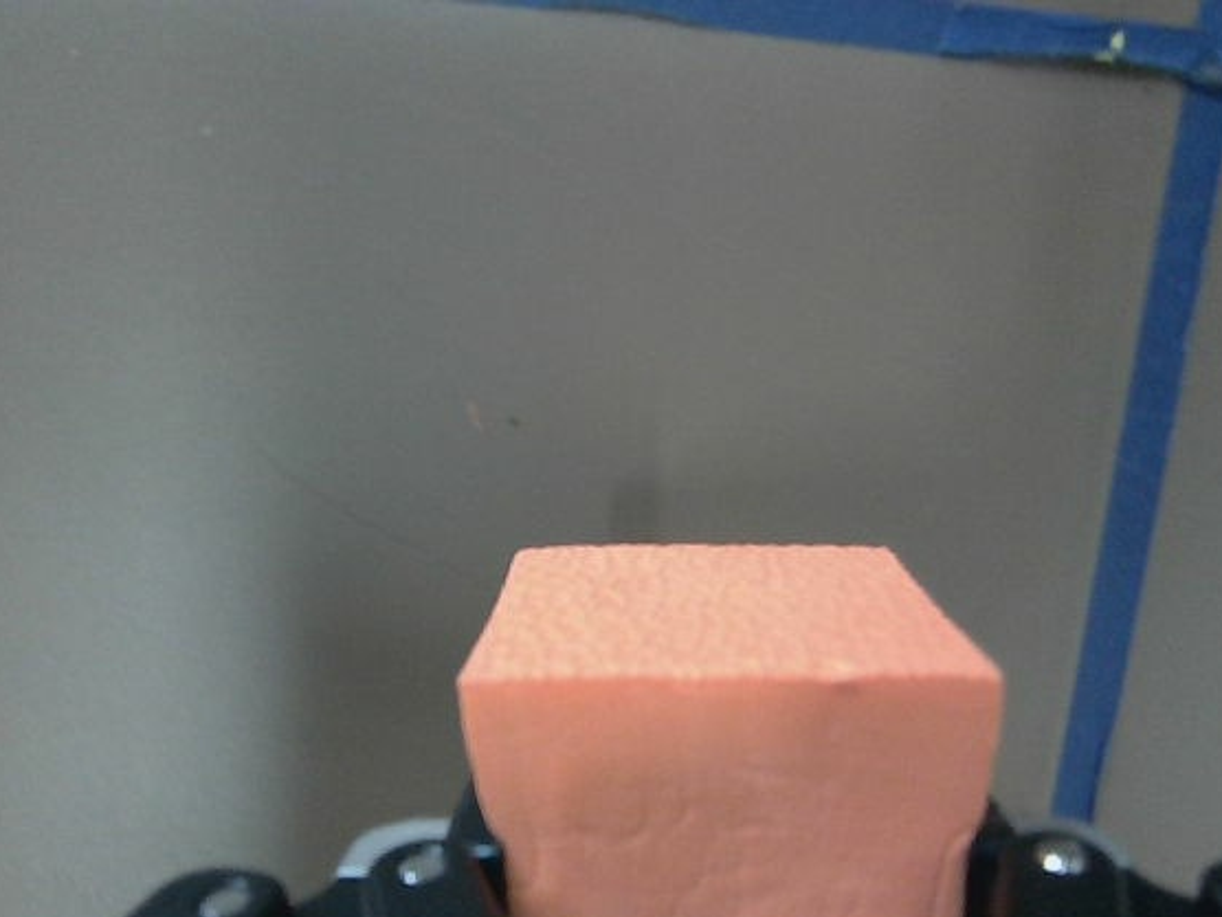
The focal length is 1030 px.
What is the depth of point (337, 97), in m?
0.193
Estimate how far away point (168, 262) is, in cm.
19.9
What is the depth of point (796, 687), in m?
0.111
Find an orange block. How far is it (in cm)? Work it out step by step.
Position in the image: (735, 742)
Opposite edges: (480, 800), (983, 800)
Span in the image = 983 − 480 = 503 px
Actual span ≈ 5.6 cm
Distance from the camera = focal length × actual span ÷ span in the image = 1030 × 5.6 ÷ 503 = 11.5 cm
